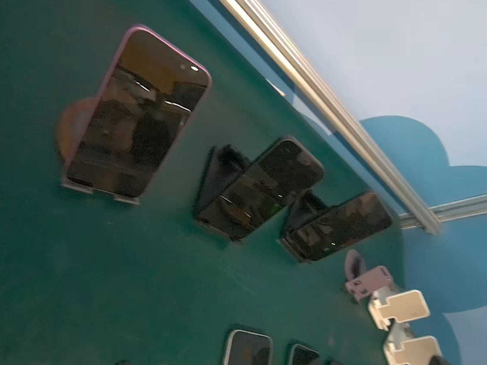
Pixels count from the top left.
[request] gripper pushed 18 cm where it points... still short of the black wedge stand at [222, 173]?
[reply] Yes
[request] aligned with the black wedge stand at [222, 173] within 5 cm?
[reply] No
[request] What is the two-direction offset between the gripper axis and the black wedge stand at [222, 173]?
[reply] Left by 8.0 cm and down by 6.6 cm
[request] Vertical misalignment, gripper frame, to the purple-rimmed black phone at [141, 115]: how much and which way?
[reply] Up by 3.6 cm
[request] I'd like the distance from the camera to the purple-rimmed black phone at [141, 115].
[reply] 23.2 cm
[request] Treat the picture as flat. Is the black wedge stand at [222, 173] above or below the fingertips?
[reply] Above
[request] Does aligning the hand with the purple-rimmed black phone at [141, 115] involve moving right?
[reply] No
